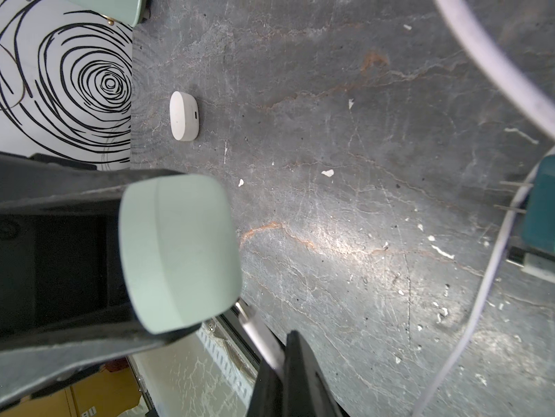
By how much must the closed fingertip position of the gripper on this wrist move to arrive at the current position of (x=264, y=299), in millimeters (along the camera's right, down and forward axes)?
(-15, 42, 159)

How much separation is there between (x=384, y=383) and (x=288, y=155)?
200 mm

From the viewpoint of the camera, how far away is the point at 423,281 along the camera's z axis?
0.555 ft

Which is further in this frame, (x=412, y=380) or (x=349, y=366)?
(x=349, y=366)

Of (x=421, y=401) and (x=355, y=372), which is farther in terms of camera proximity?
(x=355, y=372)

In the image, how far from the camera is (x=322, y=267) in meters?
0.215

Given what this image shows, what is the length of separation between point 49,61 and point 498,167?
771 mm

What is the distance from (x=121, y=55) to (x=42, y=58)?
15.5cm

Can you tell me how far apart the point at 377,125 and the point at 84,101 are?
692 millimetres

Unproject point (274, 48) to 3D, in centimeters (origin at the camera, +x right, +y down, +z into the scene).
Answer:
(-0.4, -15.9, 24.9)

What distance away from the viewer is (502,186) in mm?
141

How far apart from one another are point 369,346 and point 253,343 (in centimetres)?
14.2

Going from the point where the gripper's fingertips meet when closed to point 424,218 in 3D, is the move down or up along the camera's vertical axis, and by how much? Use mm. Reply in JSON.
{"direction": "up", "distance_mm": 44}

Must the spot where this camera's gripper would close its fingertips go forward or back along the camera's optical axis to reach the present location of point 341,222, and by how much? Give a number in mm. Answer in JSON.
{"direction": "forward", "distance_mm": 110}

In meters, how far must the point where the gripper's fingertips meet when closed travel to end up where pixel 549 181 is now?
0.136

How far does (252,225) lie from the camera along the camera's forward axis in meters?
0.267

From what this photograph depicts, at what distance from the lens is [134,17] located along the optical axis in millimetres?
448

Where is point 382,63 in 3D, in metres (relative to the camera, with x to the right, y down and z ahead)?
(0.083, -0.106, 0.185)

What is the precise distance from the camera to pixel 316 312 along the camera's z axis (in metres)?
0.216

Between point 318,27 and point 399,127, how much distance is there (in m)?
0.118

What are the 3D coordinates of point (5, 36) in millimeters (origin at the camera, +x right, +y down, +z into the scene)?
(-527, -310, 447)

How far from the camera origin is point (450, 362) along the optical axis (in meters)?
0.159

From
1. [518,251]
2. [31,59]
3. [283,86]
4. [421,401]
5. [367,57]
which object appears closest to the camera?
[518,251]

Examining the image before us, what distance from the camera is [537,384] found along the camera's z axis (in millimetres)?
136

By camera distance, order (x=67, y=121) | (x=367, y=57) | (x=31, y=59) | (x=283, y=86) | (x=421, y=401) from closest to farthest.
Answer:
(x=421, y=401)
(x=367, y=57)
(x=283, y=86)
(x=31, y=59)
(x=67, y=121)

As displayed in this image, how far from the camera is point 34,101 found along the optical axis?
50.6 cm

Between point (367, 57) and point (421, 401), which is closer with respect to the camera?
point (421, 401)
